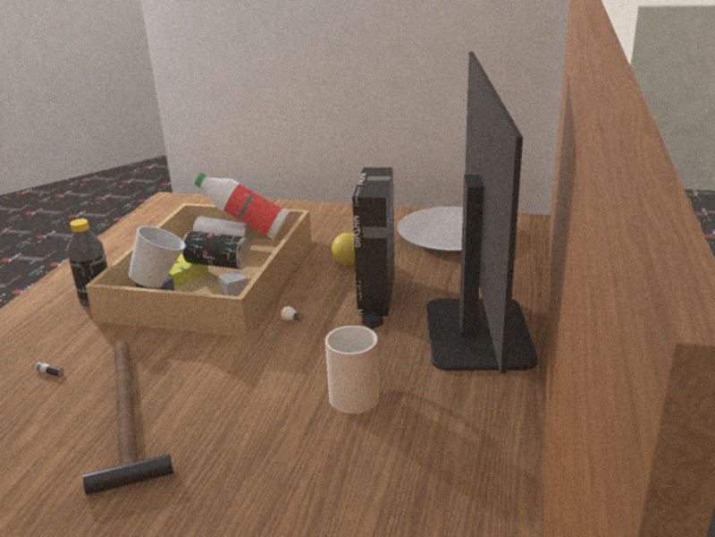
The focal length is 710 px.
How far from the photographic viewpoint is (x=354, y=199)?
1.188 metres

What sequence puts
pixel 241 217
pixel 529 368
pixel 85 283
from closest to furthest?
pixel 529 368, pixel 85 283, pixel 241 217

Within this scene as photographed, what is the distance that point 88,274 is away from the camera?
1.328 meters

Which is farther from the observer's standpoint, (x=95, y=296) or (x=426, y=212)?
(x=426, y=212)

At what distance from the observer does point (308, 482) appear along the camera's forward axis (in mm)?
921

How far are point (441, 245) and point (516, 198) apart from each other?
70.5cm

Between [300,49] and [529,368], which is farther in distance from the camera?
[300,49]

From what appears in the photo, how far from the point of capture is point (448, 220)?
164.6cm

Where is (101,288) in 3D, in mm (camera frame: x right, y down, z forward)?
(-458, 36, 1268)

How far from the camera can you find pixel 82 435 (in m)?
1.022

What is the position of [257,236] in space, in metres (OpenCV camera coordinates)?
(-0.225, -0.072, 1.603)

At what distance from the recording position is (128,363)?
114.4cm

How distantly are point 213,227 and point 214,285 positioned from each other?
0.508 ft

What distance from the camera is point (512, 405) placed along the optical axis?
1045mm

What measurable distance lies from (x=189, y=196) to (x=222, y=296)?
2.370ft

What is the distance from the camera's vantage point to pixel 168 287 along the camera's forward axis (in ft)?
4.441

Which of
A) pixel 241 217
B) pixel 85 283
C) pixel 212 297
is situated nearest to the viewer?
pixel 212 297

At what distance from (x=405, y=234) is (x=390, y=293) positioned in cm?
27.3

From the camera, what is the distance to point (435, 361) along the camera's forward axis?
44.77 inches

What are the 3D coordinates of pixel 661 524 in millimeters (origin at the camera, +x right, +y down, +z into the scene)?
(98, 82, 228)

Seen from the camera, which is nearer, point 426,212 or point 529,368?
point 529,368

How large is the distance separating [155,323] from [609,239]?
3.373 feet

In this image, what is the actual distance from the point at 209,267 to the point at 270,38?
622 millimetres
